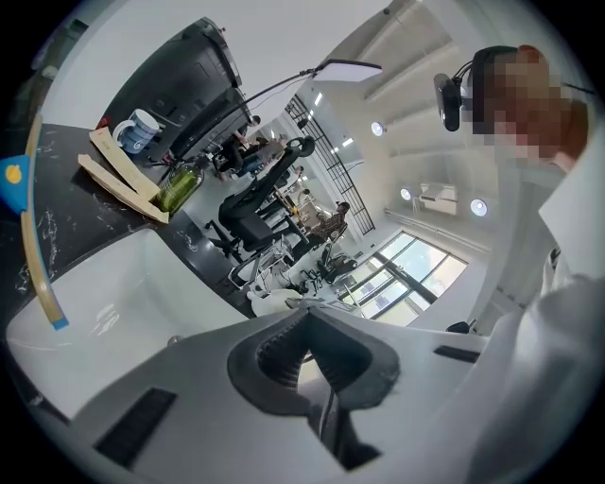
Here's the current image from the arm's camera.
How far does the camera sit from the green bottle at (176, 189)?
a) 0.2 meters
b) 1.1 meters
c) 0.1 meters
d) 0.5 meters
a
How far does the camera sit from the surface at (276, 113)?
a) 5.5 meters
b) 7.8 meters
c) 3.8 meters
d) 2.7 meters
d
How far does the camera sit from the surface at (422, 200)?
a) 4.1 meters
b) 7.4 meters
a
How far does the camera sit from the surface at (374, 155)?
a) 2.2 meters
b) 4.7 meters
b
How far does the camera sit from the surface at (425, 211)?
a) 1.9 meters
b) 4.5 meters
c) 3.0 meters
b
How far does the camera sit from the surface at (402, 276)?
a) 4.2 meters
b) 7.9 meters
a
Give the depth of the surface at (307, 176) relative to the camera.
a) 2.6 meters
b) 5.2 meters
b
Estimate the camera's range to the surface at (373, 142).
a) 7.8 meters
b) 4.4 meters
b
